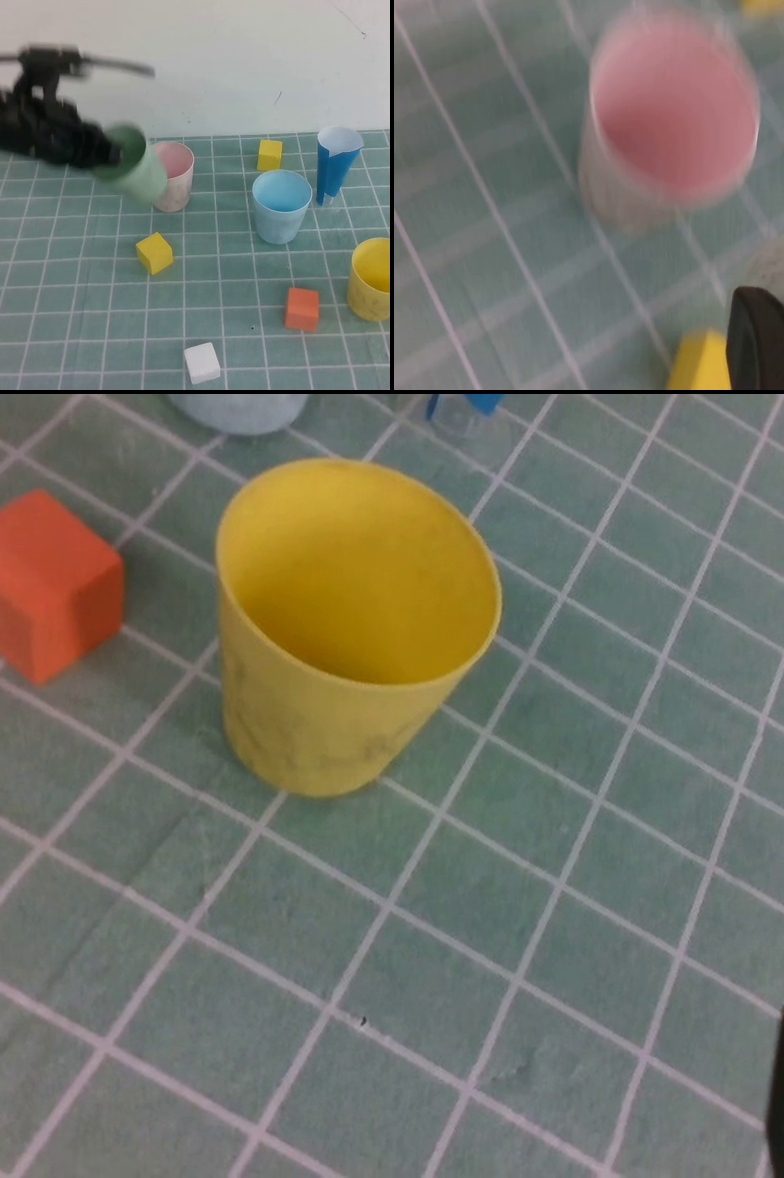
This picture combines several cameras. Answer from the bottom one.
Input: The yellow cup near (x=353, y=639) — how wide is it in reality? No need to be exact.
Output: 8 cm
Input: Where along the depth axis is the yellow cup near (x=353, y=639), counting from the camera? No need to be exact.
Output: 34 cm
